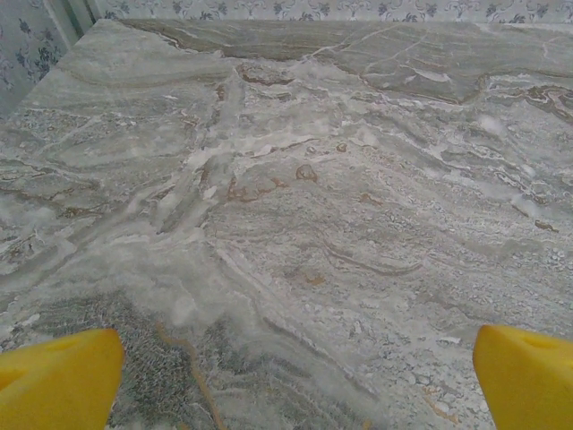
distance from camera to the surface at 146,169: 23.0 centimeters.
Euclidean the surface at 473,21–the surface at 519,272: 31.7 centimeters.
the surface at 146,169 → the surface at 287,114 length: 10.8 centimeters.
